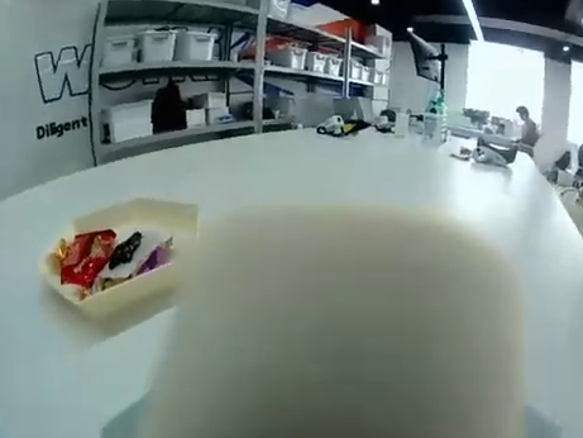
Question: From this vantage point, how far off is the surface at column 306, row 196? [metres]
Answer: 0.418 m

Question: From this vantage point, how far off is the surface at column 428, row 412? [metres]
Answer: 0.107 m

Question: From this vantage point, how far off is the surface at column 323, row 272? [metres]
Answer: 0.241 m

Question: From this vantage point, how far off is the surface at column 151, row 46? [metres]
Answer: 1.401 m

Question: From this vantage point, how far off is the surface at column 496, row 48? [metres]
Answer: 3.205 m

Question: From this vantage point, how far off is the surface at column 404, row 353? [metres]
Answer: 0.150 m

